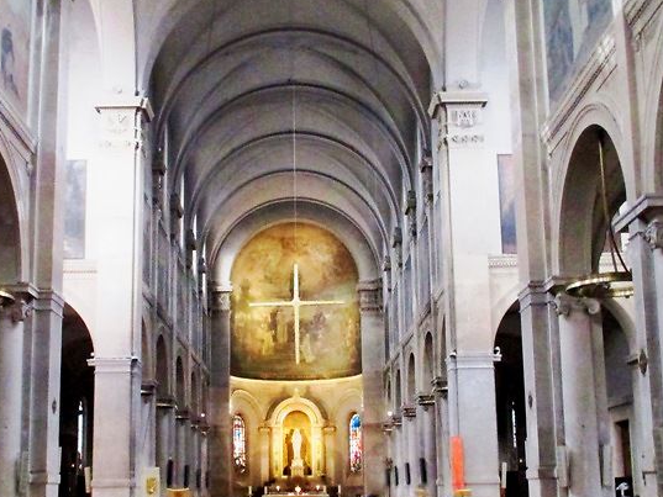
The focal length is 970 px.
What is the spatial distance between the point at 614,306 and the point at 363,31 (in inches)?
487

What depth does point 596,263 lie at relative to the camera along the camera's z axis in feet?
59.8

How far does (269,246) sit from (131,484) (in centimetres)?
2642

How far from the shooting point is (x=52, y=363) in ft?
54.9

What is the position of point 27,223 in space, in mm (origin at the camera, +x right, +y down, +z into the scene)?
(-5262, -429, 16573)

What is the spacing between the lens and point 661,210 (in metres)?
12.5

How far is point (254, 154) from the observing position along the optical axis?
41969 millimetres

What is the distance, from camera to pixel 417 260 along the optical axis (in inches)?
1329

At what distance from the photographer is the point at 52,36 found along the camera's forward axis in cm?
1799

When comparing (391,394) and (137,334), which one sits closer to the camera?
(137,334)

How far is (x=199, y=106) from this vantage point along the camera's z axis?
34.1 metres

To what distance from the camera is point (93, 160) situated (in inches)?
1020

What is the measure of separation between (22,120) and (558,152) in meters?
9.19

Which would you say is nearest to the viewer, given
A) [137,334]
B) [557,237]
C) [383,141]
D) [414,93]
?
[557,237]

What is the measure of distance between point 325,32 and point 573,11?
16.6 metres

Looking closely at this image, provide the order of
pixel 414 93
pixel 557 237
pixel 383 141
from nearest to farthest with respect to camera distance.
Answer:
1. pixel 557 237
2. pixel 414 93
3. pixel 383 141

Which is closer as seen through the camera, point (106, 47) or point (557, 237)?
point (557, 237)

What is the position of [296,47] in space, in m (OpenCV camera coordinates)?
(-1.20, -6.86, 33.62)

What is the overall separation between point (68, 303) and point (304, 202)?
80.1 feet

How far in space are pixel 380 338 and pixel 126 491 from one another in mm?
24301

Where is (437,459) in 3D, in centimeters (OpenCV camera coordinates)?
(327, 650, 2954)

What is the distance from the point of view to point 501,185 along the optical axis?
26515 mm
